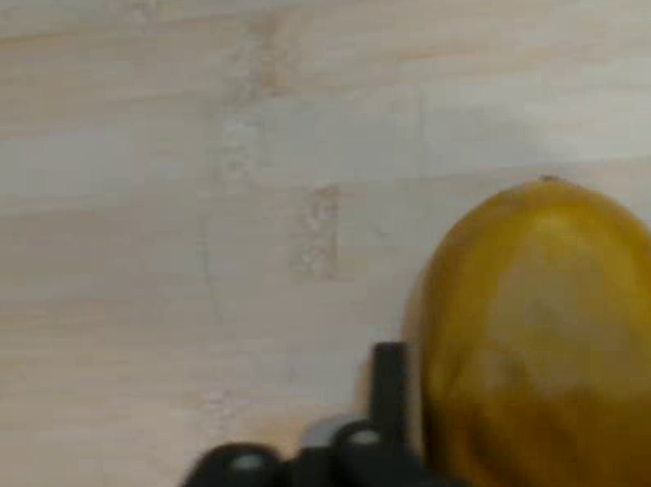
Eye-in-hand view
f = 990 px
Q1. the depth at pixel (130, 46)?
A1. Estimated at 26.2 centimeters.

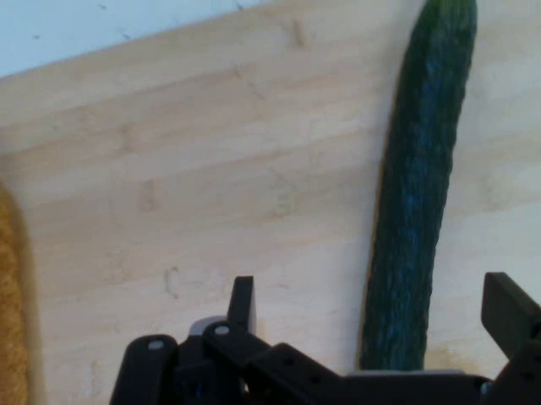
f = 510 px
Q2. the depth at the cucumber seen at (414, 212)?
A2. Estimated at 30.4 centimeters.

